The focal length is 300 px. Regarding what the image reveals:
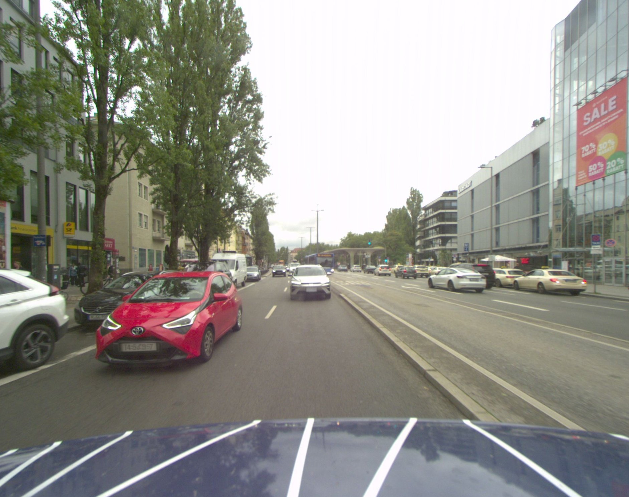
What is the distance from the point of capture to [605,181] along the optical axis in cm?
2460

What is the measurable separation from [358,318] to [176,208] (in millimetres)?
19255

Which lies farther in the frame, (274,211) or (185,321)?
(274,211)

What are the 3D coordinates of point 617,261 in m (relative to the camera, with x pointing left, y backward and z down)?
(-24.41, -24.71, 1.14)

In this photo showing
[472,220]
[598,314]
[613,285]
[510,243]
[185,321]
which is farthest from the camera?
[472,220]

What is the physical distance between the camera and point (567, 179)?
96.4 ft

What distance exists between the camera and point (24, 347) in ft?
14.9

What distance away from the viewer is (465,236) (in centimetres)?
6936

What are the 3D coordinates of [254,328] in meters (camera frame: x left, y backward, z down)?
(1.59, -7.91, 2.15)

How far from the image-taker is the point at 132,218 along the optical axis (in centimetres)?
3675

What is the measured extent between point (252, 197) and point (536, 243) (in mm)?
39425

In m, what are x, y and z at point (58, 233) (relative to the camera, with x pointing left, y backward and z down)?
(18.61, -21.96, -1.04)

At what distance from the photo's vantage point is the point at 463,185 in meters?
70.7

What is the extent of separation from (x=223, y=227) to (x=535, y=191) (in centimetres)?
4406

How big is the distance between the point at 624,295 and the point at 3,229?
28.1 m

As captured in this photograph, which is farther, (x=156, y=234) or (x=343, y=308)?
(x=156, y=234)

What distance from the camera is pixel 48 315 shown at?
497cm

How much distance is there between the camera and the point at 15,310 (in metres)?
4.48

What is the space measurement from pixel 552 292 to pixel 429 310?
14333 millimetres

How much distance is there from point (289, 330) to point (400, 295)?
25.4 feet

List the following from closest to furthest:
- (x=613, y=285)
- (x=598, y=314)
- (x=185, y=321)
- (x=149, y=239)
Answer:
(x=185, y=321) < (x=598, y=314) < (x=613, y=285) < (x=149, y=239)

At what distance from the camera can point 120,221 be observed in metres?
36.5
